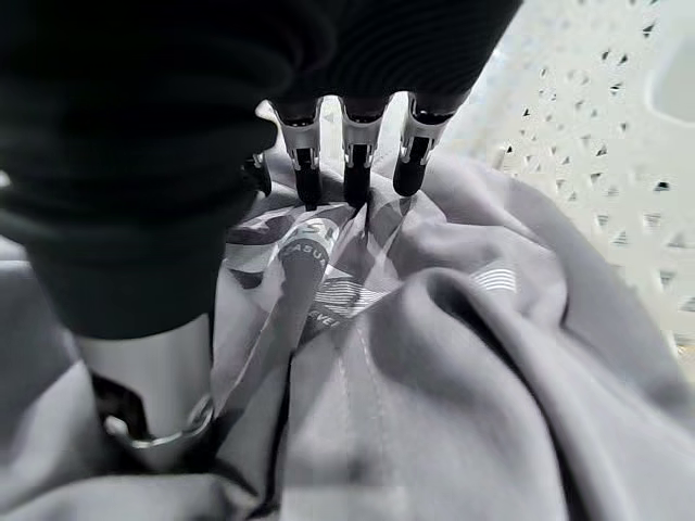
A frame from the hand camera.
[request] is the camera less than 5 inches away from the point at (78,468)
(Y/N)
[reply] Y.
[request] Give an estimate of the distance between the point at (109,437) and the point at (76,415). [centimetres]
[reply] 1.2 centimetres.
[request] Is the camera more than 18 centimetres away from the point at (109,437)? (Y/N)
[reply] N.
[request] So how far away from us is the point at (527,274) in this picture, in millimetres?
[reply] 119 millimetres.
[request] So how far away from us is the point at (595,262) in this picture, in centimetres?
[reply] 11.7 centimetres.
